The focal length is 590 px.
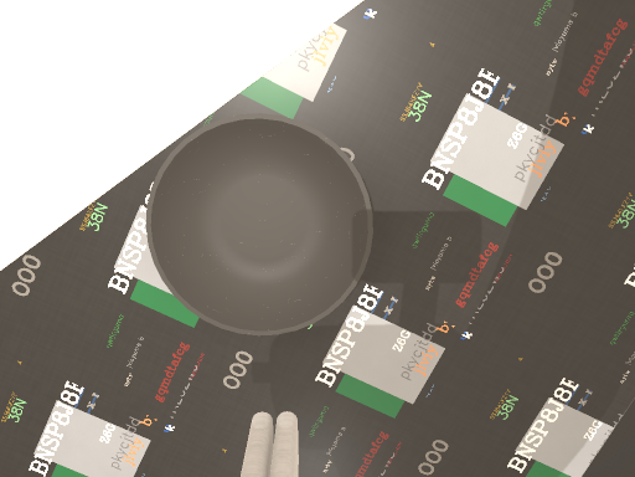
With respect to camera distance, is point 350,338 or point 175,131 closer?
point 175,131

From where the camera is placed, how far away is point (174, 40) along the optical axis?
1.167ft

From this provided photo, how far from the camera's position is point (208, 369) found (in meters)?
0.406

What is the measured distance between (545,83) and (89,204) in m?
0.296

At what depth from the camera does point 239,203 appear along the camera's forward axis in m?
0.375

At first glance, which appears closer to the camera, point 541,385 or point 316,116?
point 316,116

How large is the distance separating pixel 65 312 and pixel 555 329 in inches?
13.01

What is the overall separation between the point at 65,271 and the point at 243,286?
0.119 meters

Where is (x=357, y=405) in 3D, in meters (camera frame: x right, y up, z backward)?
(0.028, -0.117, -0.413)

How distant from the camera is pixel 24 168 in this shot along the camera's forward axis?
37.3 centimetres

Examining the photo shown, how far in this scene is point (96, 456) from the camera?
422mm

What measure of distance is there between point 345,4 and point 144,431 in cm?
31.5

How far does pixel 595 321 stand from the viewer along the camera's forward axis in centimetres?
39.9

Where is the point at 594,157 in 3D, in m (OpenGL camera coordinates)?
(0.175, 0.051, -0.373)

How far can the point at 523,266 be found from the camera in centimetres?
39.0

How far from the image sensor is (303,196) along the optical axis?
37.5 centimetres

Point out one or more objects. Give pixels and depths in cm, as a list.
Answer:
- bowl (259, 224): 37.9 cm

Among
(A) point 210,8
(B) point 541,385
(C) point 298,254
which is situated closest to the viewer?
(A) point 210,8
